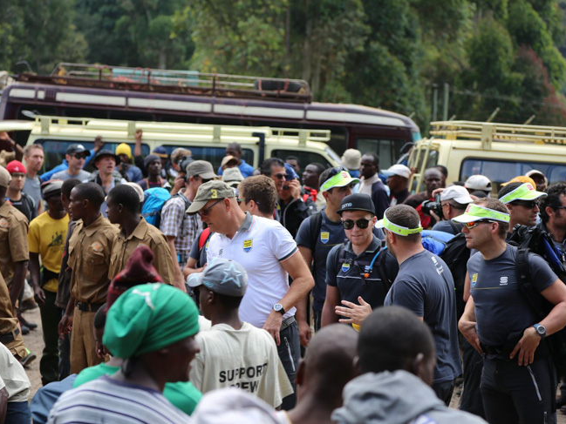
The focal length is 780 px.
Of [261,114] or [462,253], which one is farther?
[261,114]

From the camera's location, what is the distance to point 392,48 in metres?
27.4

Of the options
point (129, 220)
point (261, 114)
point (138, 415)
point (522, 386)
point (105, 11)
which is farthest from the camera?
point (105, 11)

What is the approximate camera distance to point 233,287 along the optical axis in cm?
377

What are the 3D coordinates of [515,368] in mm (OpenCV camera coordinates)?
(1389, 937, 4698)

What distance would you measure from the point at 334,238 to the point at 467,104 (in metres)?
32.7

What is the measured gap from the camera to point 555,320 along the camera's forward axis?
14.9 ft

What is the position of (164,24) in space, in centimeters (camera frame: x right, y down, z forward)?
(-739, -1168, 4875)

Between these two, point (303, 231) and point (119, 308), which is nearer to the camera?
point (119, 308)

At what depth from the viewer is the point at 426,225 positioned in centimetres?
858

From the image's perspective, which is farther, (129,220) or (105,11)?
(105,11)

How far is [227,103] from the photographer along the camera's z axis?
15.9 metres

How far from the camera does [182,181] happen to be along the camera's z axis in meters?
8.63

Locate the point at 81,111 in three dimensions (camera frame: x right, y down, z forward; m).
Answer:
(-4.07, -2.04, 15.80)

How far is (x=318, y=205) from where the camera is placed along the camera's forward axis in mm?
10476

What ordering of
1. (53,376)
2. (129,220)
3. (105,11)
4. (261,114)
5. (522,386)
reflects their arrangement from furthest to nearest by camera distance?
(105,11) > (261,114) > (53,376) > (129,220) > (522,386)

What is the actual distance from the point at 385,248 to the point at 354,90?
73.9 feet

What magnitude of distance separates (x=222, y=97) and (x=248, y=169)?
5.53 m

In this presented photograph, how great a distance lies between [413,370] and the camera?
244cm

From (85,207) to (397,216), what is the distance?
2506 mm

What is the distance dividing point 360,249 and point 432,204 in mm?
2743

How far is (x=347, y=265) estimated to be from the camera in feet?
17.9

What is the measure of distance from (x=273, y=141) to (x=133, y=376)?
33.8ft
